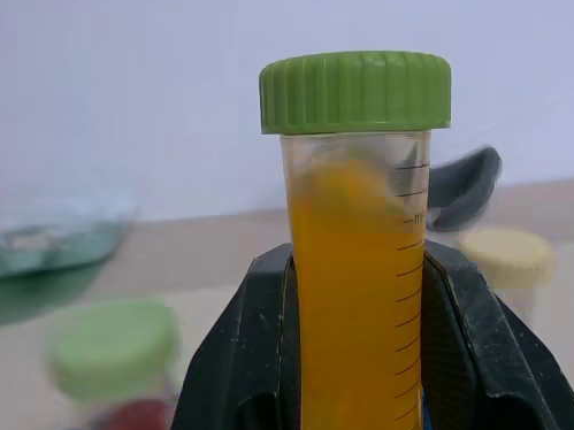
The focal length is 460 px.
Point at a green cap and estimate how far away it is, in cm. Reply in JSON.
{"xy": [374, 91], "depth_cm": 6.7}
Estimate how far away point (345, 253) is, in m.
0.075
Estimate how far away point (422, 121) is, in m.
0.071
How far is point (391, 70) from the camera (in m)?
0.066
